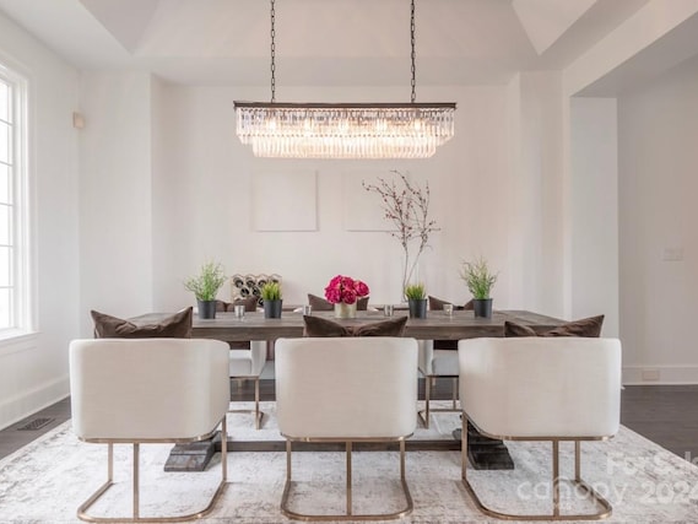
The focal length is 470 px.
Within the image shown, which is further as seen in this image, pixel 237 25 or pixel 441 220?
pixel 441 220

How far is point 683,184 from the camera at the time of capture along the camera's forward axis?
4454 millimetres

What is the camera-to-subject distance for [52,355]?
3862 mm

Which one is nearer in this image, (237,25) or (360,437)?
(360,437)

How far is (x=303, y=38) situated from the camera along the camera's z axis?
395 centimetres

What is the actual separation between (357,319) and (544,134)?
9.52ft

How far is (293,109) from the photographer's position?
311cm

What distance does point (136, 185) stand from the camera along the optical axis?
432 cm

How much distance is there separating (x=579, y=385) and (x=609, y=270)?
8.93ft

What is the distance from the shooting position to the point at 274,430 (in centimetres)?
312

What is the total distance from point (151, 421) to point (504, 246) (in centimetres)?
378

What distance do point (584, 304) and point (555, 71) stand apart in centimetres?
219

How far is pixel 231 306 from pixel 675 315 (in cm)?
408

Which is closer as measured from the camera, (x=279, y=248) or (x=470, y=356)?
(x=470, y=356)

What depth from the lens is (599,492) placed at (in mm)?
2273

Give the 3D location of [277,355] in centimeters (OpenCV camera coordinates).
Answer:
(-31, 40, 202)

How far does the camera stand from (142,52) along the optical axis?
3.95 meters

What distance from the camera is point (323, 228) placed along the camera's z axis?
4.76 m

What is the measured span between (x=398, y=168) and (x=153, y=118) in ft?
7.91

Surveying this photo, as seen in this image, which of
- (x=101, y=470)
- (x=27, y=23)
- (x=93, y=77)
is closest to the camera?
(x=101, y=470)

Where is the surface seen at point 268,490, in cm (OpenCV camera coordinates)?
(-40, 112, 229)

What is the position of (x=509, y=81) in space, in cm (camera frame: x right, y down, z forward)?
(159, -179, 465)

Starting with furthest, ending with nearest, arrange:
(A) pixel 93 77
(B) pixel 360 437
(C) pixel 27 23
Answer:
1. (A) pixel 93 77
2. (C) pixel 27 23
3. (B) pixel 360 437
